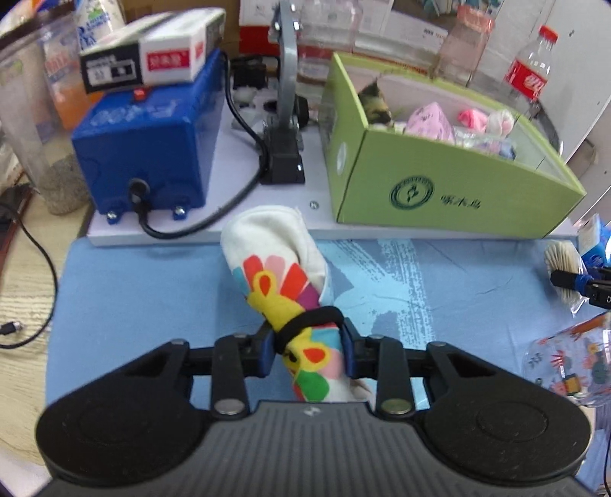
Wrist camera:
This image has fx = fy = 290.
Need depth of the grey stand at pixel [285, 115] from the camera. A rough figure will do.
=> Roughly 22cm.
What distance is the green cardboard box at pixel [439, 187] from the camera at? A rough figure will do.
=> Roughly 19cm.
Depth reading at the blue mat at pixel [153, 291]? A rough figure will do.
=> Roughly 18cm.
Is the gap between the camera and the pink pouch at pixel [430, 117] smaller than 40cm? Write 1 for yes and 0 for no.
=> 1
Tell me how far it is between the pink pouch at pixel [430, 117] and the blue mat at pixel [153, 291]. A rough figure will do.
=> Roughly 28cm.
